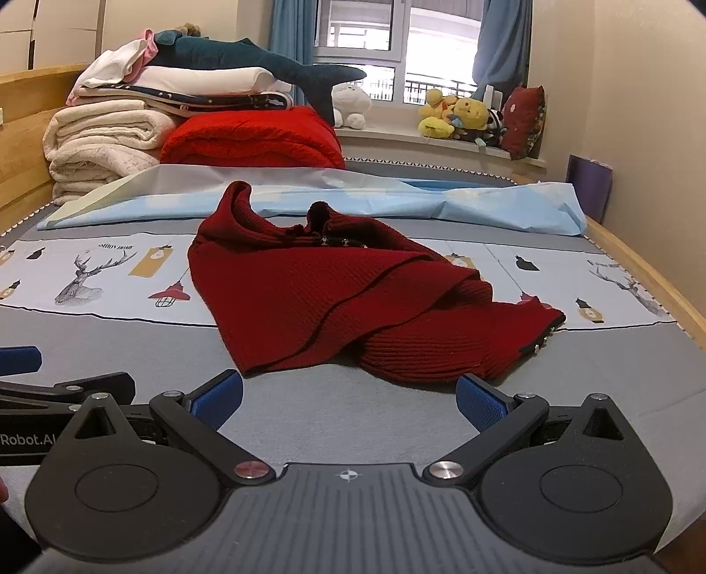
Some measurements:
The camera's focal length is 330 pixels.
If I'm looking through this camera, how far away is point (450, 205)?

79.3 cm

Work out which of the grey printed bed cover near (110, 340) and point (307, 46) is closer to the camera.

the grey printed bed cover near (110, 340)

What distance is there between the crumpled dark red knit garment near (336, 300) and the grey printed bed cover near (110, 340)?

32.5 cm

